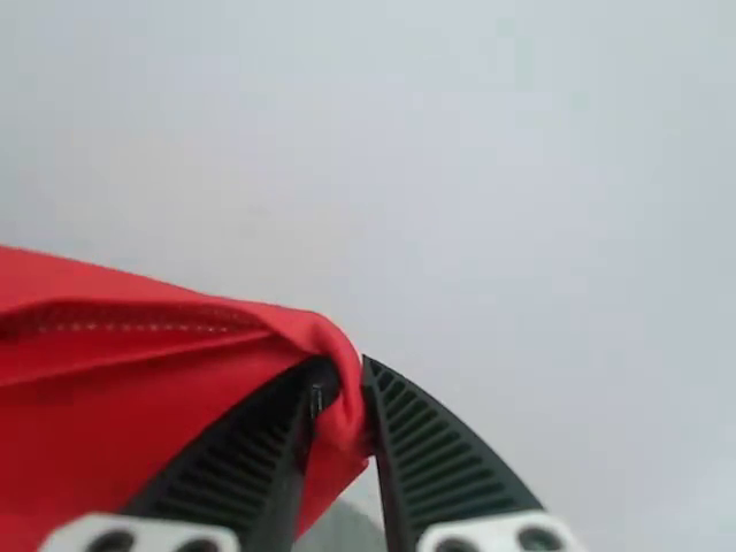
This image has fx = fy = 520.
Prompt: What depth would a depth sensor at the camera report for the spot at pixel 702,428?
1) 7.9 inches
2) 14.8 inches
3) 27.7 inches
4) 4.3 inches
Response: 2)

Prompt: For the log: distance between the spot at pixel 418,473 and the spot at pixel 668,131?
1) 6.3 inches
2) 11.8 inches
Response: 2)

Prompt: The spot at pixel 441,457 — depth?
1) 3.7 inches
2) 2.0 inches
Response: 1)

